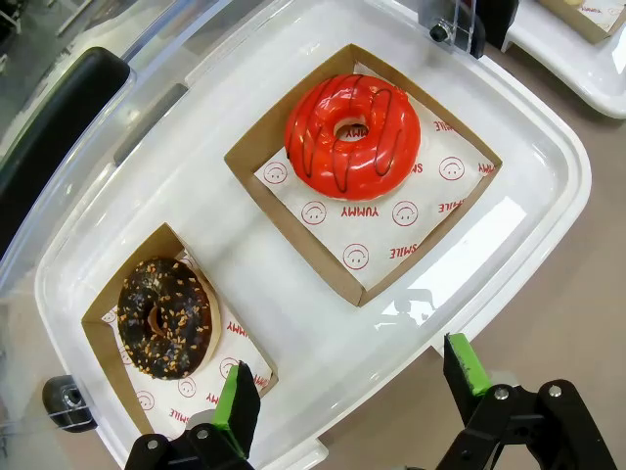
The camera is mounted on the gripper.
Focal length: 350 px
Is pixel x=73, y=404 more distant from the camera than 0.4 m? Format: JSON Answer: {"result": false}
